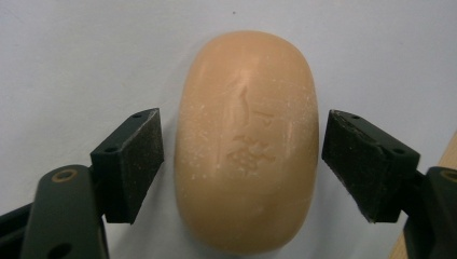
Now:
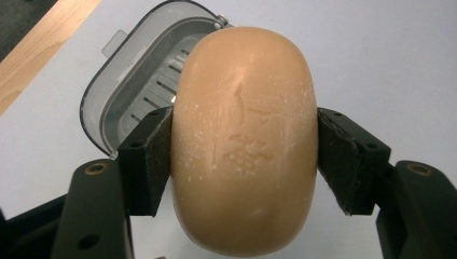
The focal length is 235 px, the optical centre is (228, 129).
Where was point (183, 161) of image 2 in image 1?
moved
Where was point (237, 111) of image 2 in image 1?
moved
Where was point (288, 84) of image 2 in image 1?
moved
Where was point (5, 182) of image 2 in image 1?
out of view
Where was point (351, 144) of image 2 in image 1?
on the gripper
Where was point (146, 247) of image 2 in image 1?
out of view
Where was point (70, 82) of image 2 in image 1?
out of view
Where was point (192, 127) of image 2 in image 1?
moved
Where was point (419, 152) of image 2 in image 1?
out of view
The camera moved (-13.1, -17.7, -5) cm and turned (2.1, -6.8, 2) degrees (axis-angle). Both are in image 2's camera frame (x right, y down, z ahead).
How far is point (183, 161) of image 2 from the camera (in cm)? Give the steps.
Match in image 1: it moved, so can't triangulate
Depth by eye ~ 8.1 cm
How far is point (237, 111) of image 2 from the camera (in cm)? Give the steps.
Match in image 1: it moved, so can't triangulate
Depth by eye ~ 7.7 cm
